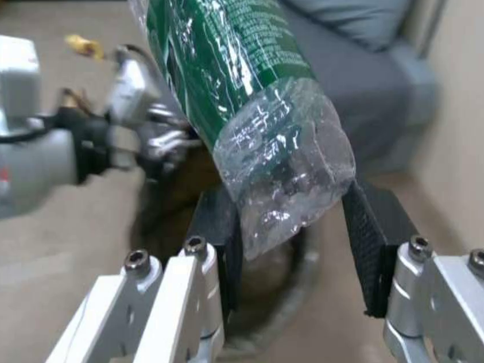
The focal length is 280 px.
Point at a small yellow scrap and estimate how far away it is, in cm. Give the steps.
Position in the image: (80, 44)
Edge pixels: (64, 40), (104, 53)
Size in the image = √((104 - 64)² + (53 - 40)²) = 42 px
True size ≈ 21.2 cm
Distance from the camera = focal length × true size / size in the image = 280 × 21.2 / 42 = 141.3 cm
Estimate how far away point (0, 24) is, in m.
1.36
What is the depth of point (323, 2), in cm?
92.8
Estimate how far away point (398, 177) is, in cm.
103.9
